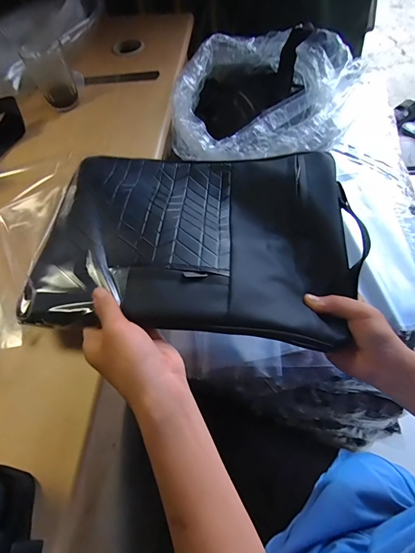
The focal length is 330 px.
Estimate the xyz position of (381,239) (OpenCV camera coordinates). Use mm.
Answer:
(298, -64, 560)

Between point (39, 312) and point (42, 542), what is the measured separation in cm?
19.8

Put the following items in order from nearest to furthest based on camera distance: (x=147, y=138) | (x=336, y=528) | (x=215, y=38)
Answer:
(x=336, y=528) → (x=147, y=138) → (x=215, y=38)

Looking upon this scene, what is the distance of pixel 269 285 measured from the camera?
0.349m

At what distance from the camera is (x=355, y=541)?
34.7 cm

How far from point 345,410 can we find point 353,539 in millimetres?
251

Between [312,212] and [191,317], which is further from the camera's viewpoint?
[312,212]

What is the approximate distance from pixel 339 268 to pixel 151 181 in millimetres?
271

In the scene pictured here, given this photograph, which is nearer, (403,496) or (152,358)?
(152,358)

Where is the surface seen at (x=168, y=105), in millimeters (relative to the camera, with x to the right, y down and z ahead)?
(-68, -301, 573)

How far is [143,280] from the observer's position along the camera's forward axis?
33.0 centimetres

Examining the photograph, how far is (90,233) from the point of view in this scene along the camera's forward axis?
0.385 metres

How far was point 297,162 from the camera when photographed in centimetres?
42.4

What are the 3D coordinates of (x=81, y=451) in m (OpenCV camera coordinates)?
(-0.122, 0.169, 0.314)

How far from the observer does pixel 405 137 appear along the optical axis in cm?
160.4

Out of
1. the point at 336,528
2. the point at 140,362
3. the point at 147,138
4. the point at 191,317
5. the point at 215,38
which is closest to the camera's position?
the point at 140,362

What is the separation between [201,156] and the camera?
563mm

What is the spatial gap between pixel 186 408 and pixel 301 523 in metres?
0.250

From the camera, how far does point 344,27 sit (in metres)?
0.917

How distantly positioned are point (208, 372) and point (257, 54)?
692 mm

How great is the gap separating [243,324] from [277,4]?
3.196 feet

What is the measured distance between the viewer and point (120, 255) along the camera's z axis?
0.353 m

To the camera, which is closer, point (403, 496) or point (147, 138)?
point (403, 496)
